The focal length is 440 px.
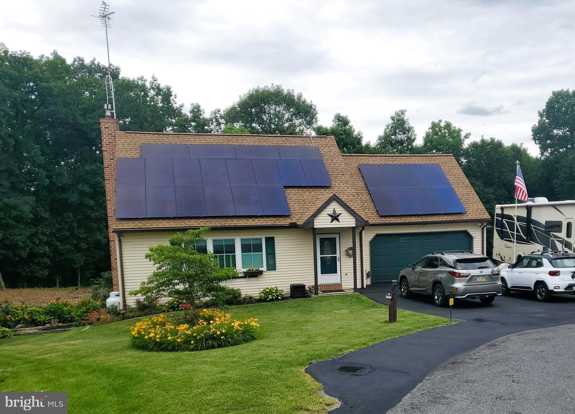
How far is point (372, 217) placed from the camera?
18.8 metres

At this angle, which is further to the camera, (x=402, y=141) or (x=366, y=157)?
(x=402, y=141)

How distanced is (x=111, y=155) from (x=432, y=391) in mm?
15948

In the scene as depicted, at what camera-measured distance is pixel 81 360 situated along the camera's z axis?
9102 millimetres

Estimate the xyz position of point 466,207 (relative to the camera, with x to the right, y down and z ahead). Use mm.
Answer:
(8326, 33, 20203)

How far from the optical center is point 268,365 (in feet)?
25.7

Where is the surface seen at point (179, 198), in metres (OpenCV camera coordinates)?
(-4.18, -0.32, 16.92)

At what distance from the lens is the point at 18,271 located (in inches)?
1193

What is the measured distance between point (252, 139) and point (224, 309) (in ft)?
32.0

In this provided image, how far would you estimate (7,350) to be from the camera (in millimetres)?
11180

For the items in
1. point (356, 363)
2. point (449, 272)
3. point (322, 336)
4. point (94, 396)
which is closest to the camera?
point (94, 396)

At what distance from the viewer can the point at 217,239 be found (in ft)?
54.5

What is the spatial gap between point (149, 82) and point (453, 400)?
45344 mm

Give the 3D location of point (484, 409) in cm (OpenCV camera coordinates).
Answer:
(261, 268, 575)

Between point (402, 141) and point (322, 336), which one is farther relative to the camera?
point (402, 141)

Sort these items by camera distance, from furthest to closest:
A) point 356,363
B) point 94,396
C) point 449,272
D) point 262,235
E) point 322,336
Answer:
point 262,235 → point 449,272 → point 322,336 → point 356,363 → point 94,396

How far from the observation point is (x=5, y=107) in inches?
1120

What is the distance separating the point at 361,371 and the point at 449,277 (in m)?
6.95

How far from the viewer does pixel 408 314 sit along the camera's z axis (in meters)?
12.6

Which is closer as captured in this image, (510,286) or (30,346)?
(30,346)

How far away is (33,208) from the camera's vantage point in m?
29.8

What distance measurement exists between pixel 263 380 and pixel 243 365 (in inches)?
40.1

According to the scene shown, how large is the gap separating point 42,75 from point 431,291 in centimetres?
3018
